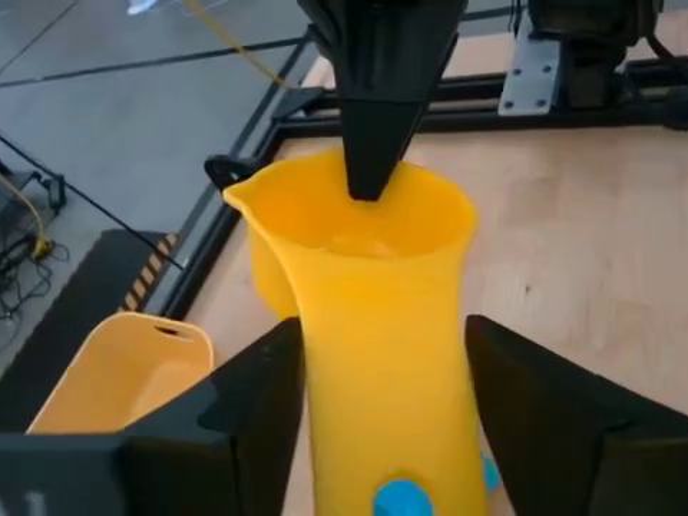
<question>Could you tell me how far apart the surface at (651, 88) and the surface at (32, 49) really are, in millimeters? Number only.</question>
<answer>5939</answer>
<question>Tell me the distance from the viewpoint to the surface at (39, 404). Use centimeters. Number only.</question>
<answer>180.3</answer>
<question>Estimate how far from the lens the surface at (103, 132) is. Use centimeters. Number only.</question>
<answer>305.1</answer>
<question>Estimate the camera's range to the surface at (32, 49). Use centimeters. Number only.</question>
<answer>478.7</answer>
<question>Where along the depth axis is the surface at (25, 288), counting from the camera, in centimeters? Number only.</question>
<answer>234.5</answer>
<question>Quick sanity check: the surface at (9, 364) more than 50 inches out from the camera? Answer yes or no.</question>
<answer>yes</answer>
